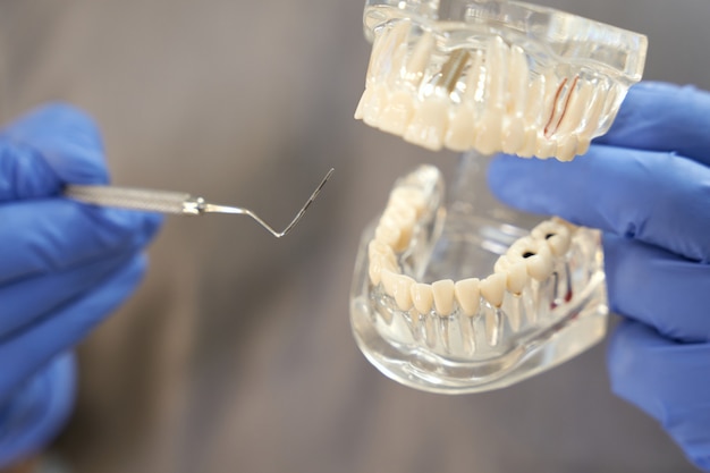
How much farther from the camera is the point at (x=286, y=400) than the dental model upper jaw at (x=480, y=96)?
Around 3.9 inches.
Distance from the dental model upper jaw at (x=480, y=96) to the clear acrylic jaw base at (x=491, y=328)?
Around 2.3 inches.
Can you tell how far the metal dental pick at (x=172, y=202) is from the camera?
Around 9.9 inches.
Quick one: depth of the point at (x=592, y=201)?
Around 9.3 inches.
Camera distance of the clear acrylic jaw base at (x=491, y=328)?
Around 9.1 inches.
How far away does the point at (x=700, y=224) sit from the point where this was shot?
Around 8.8 inches.
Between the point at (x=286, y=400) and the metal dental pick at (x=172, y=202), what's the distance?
Around 3.5 inches.
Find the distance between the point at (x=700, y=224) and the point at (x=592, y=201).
Around 1.0 inches.
